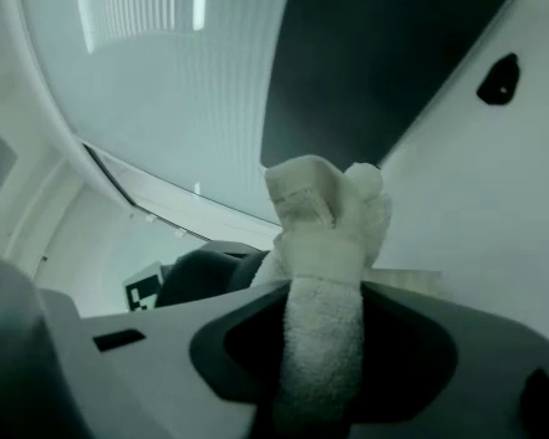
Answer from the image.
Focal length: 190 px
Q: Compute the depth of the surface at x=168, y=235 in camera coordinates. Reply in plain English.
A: The scene depth at the surface at x=168, y=235 is 1728 mm.
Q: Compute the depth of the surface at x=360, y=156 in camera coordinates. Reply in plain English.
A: The scene depth at the surface at x=360, y=156 is 321 mm.
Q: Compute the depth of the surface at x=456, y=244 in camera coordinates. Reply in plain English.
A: The scene depth at the surface at x=456, y=244 is 121 mm.
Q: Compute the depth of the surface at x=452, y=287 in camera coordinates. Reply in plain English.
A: The scene depth at the surface at x=452, y=287 is 115 mm.
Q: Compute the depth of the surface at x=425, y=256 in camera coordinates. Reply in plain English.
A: The scene depth at the surface at x=425, y=256 is 160 mm.
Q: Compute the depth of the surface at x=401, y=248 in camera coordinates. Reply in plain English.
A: The scene depth at the surface at x=401, y=248 is 207 mm.
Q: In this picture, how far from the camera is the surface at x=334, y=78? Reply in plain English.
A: The camera sees the surface at x=334, y=78 at a depth of 215 mm.
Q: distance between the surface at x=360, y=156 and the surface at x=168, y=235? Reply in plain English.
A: A straight line from the surface at x=360, y=156 to the surface at x=168, y=235 would be 1834 mm long.
